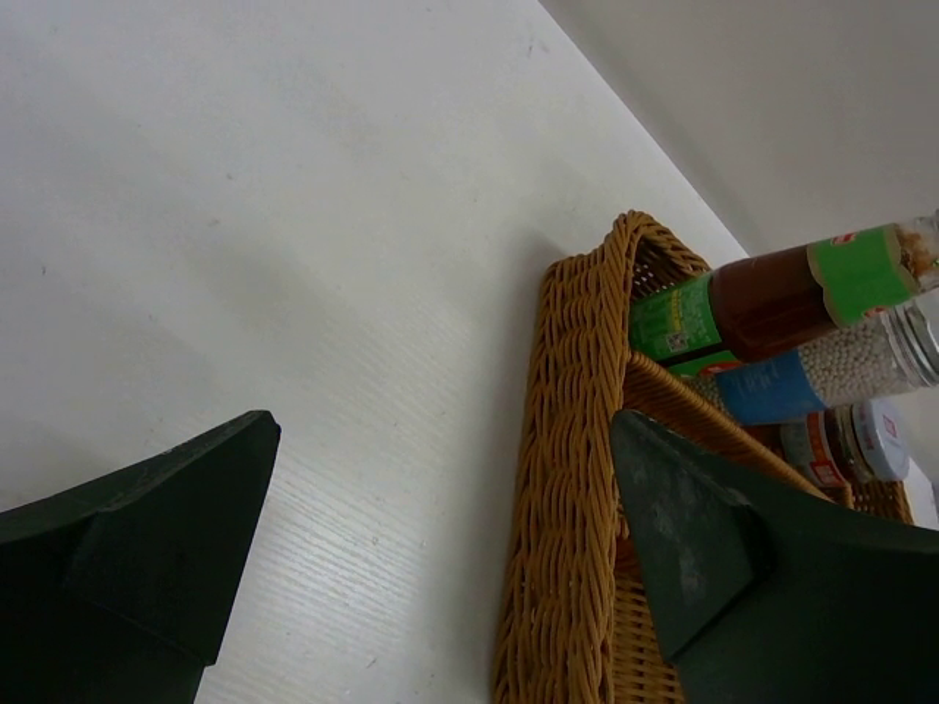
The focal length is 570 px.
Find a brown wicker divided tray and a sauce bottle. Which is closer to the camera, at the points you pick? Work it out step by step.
Brown wicker divided tray: pixel (575, 641), depth ≈ 21.5 cm
Sauce bottle: pixel (754, 308), depth ≈ 26.9 cm
Comparison: 21.5 < 26.9
Closer to the camera: brown wicker divided tray
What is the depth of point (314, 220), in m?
0.26
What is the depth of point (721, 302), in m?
0.28
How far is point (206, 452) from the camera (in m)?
0.11
